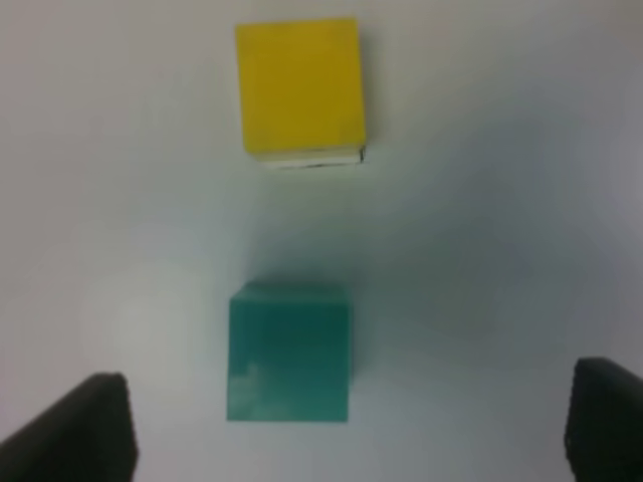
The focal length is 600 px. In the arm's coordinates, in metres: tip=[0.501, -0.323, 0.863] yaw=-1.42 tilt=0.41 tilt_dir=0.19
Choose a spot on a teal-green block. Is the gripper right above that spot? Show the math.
Teal-green block: at (287, 350)
Going straight down, the gripper lands at: (336, 344)
Gap right in the image ≈ -0.016 m
Gap up in the image ≈ -0.002 m
Image right, in the arm's axes = (cos(yaw), sin(yaw)) = (cos(-1.42), sin(-1.42)) = (0.150, -0.989)
Image up, in the arm's axes = (-sin(yaw), cos(yaw)) = (0.989, 0.150)
Move = gap right * image right + gap up * image up = -0.016 * (0.150, -0.989) + (-0.002) * (0.989, 0.150) = (-0.004, 0.016) m
Goal = tip + move = (0.501, -0.323) + (-0.004, 0.016) = (0.497, -0.307) m
Distance to move = sqrt((-0.004)^2 + 0.016^2) = 0.016 m
Lined up (within 0.02 m)? 0.016 < 0.02, so yes
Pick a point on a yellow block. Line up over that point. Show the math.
Yellow block: at (299, 88)
Going straight down, the gripper lands at: (336, 344)
Gap right in the image ≈ -0.012 m
Gap up in the image ≈ 0.082 m
Image right, in the arm's axes = (cos(yaw), sin(yaw)) = (cos(-1.42), sin(-1.42)) = (0.150, -0.989)
Image up, in the arm's axes = (-sin(yaw), cos(yaw)) = (0.989, 0.150)
Move = gap right * image right + gap up * image up = -0.012 * (0.150, -0.989) + 0.082 * (0.989, 0.150) = (0.079, 0.024) m
Goal = tip + move = (0.501, -0.323) + (0.079, 0.024) = (0.580, -0.299) m
Distance to move = sqrt(0.079^2 + 0.024^2) = 0.083 m
Lined up before moving (within 0.02 m)? 0.083 >= 0.02, so no
